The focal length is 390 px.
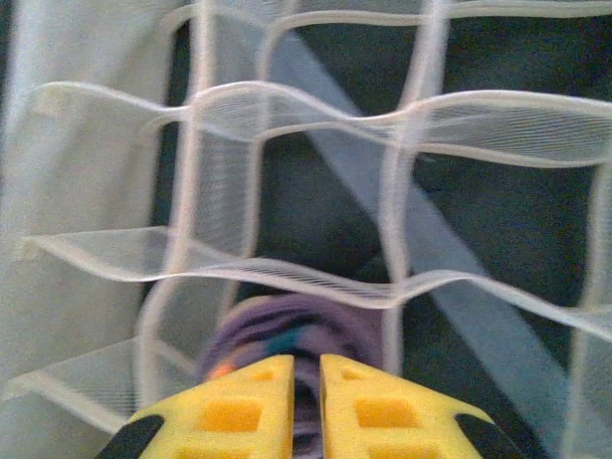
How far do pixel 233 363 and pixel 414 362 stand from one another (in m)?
0.111

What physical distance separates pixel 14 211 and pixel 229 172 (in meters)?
0.090

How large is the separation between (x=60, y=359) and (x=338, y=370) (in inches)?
6.48

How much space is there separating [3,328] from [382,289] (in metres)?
0.169

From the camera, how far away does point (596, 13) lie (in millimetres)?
165

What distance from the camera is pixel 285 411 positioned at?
0.218ft

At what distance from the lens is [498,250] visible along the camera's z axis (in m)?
0.185

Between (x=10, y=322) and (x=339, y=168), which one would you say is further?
(x=339, y=168)

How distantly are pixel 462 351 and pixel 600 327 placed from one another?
5.8 centimetres

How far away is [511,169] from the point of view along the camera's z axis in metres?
0.182

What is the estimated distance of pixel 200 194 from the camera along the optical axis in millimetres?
162

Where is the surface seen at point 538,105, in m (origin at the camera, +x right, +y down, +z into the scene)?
(0.072, -0.038, 0.119)

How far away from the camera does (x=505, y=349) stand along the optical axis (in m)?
0.183

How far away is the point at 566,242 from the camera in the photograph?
17.6cm

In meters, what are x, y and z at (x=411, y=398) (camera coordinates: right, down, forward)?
(0.019, 0.030, 0.070)

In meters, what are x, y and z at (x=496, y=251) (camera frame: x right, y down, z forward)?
(0.091, 0.010, 0.185)

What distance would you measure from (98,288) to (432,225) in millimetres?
176

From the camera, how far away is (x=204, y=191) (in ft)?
0.545

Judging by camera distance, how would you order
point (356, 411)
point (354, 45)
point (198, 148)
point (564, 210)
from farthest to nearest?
point (354, 45) > point (564, 210) > point (198, 148) > point (356, 411)

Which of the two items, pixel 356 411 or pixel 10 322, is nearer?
pixel 356 411

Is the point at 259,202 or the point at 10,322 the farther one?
the point at 259,202

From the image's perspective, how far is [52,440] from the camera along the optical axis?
0.602 ft

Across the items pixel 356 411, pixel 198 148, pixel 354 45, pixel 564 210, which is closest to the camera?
pixel 356 411
